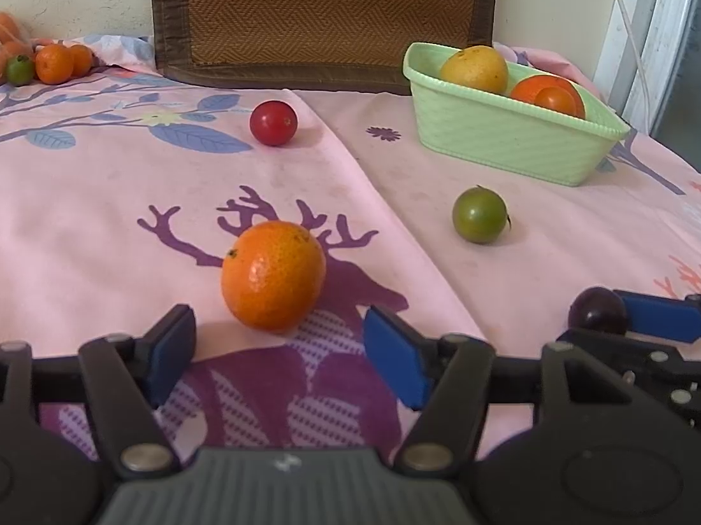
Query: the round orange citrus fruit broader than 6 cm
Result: no
